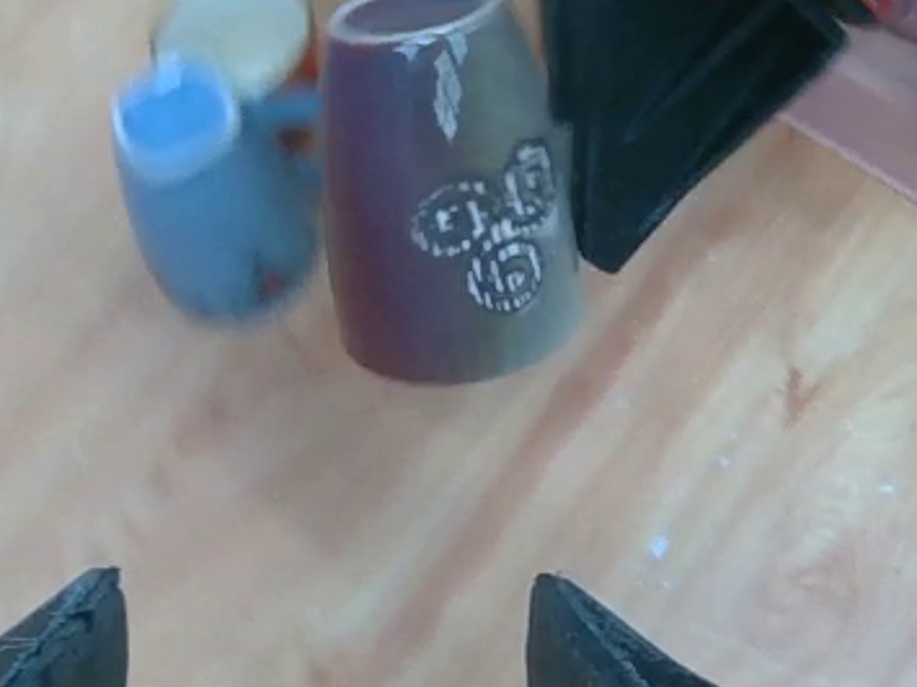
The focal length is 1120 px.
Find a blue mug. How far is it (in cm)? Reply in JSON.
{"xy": [213, 179], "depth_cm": 38.0}
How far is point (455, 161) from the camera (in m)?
0.26
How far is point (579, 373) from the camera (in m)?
0.42
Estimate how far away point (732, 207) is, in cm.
42.9
